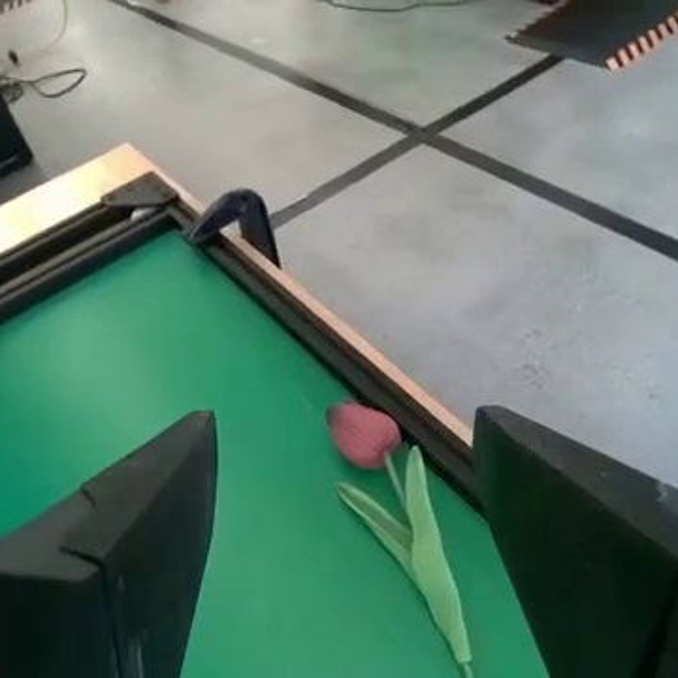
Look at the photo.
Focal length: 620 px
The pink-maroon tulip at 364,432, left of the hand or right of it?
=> Aligning the TCP with the pink-maroon tulip at 364,432 requires a shift to the right.
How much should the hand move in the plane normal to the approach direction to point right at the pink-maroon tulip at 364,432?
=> To center the pink-maroon tulip at 364,432 on the tool axis, the gripper moves 0.040 m to the right and 0.123 m down.
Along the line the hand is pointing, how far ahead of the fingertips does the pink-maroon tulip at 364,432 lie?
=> Depth-wise, along the approach, the pink-maroon tulip at 364,432 lies in front of the fingers by 0.219 m.
